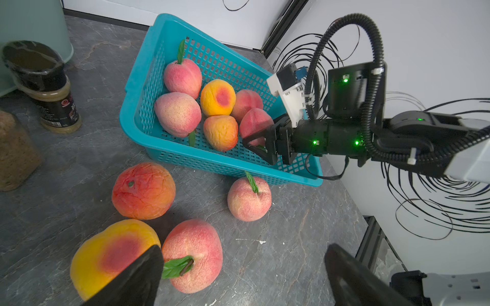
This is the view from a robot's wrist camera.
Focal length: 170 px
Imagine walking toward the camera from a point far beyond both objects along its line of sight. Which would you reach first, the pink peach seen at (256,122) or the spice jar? the pink peach
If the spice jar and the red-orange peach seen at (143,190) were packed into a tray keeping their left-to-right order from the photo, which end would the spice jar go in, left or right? left
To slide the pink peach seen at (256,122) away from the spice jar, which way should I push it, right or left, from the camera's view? right
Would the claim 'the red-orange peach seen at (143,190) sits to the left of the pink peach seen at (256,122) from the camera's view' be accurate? yes
